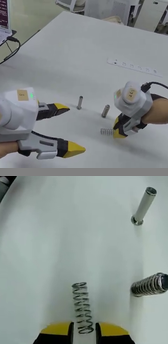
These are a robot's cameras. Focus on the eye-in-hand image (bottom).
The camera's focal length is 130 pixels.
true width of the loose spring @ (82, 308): 0.016 m
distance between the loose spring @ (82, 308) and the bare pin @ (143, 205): 0.129 m
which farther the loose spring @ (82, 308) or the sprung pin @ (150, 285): The loose spring
